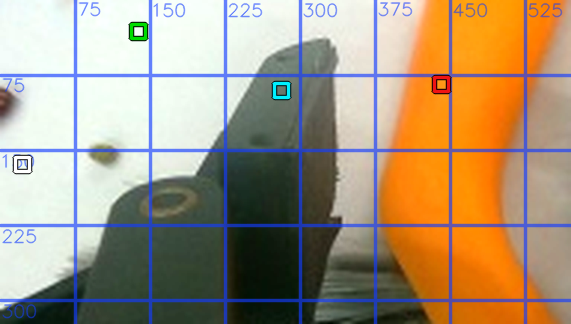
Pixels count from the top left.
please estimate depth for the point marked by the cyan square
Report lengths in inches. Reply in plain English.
From the viewpoint of this photo, the point marked by the cyan square is 3.4 inches away.
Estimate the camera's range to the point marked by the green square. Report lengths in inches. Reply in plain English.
The point marked by the green square appears at a camera distance of 5.7 inches.
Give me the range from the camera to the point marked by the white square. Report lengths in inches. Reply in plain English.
The distance from the camera to the point marked by the white square comes out to 5.8 inches.
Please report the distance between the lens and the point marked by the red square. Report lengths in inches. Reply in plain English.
The point marked by the red square has a depth from the camera of 4.1 inches.
